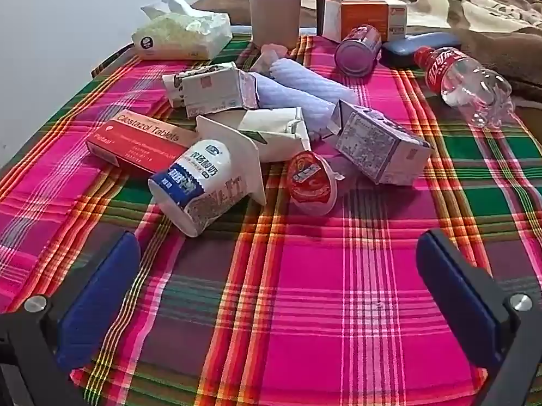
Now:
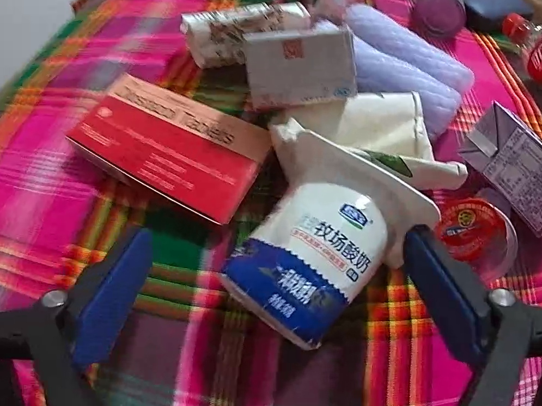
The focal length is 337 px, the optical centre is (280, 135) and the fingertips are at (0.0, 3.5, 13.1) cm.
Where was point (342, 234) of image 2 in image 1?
[203, 157]
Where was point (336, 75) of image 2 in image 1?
[229, 94]
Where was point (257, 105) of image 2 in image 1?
[190, 116]
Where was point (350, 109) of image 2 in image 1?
[247, 117]
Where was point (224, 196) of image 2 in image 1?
[167, 164]
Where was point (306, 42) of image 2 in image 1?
[212, 76]
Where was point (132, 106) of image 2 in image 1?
[125, 124]
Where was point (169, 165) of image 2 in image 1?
[141, 151]
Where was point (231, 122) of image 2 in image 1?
[180, 130]
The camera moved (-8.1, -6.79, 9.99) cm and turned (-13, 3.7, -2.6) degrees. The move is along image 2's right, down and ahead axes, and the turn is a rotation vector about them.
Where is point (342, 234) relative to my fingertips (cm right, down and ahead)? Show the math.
In image 1: (203, 157)
Lens distortion: small
Without the rotation = (203, 157) rotated by (13, -3.7, 2.6) degrees = (179, 76)
Parallax in x = 179 - 342 = -163 px
Pixels from centre = 179 - 280 = -101 px
Depth = (focal length * move right - pixels from centre * move ahead) / parallax = (337 * (-8.1) - (-101) * 9.99) / (-163) = (-2729.7 - (-1008.99)) / (-163) = -1720.71 / (-163) = 10.6 cm
Right of the camera ≈ 2.1 cm
Down from the camera ≈ 3.3 cm
From the fingertips = (right, down, depth) - fingertips = (2.1, 3.3, 10.6) - (0.0, 3.5, 13.1) = (2.1, -0.2, -2.5) cm
Between the fingers? maybe
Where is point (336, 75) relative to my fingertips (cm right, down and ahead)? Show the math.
In image 1: (229, 94)
Lens distortion: small
Without the rotation = (229, 94) rotated by (13, -3.7, 2.6) degrees = (207, 9)
Parallax in x = 207 - 336 = -129 px
Pixels from centre = 207 - 280 = -73 px
Depth = (focal length * move right - pixels from centre * move ahead) / parallax = (337 * (-8.1) - (-73) * 9.99) / (-129) = (-2729.7 - (-729.27)) / (-129) = -2000.43 / (-129) = 15.5 cm
Right of the camera = (x - centre x) * depth / focal length = (336 - 280) * 15.5 / 337 = 2.6 cm
Down from the camera = (y - centre y) * depth / focal length = (75 - 135) * 15.5 / 337 = -2.8 cm
From the fingertips = (right, down, depth) - fingertips = (2.6, -2.8, 15.5) - (0.0, 3.5, 13.1) = (2.6, -6.3, 2.4) cm
Between the fingers? no
